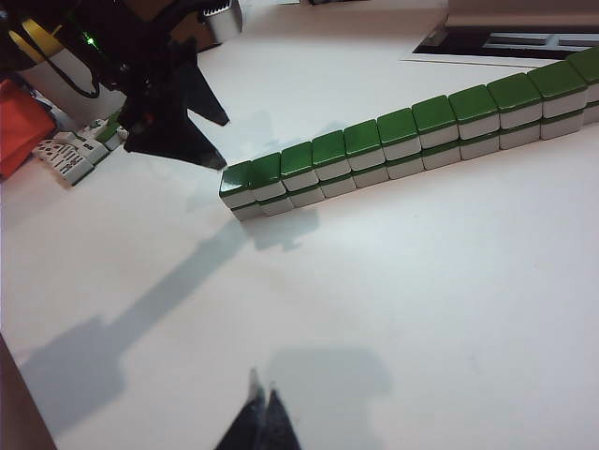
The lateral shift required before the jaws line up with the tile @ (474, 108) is 14.8 centimetres right.
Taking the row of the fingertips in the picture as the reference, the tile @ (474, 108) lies above it.
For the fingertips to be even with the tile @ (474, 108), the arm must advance 30.3 centimetres.
